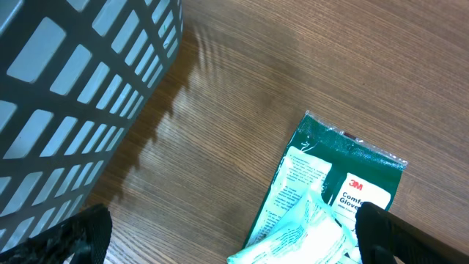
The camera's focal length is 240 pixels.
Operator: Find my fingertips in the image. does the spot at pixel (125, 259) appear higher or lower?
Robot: Lower
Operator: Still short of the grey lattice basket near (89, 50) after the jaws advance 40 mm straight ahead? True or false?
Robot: True
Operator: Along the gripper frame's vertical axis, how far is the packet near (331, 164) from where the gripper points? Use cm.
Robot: Down: 8.0 cm
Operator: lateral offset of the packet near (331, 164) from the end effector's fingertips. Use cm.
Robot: Right: 11.0 cm
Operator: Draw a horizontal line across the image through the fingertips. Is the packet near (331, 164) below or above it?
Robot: Above
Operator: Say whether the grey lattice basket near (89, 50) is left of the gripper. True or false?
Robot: True
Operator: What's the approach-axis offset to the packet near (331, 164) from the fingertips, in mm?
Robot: 157 mm
